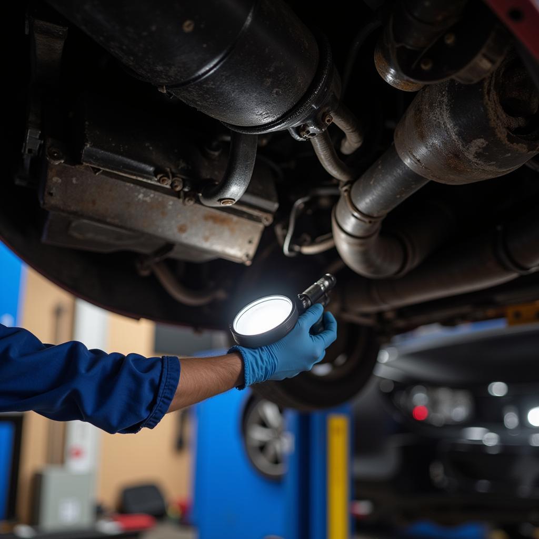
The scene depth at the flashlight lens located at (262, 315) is 47.2 inches.
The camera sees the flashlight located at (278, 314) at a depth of 46.1 inches.
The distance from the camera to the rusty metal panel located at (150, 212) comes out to 50.3 inches.
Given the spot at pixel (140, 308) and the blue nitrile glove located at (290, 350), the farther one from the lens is the spot at pixel (140, 308).
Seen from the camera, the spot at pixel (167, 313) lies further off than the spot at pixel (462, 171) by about 24.2 inches.
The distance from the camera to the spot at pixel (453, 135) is 40.7 inches.
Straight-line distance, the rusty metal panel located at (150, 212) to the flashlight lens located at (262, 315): 9.9 inches.
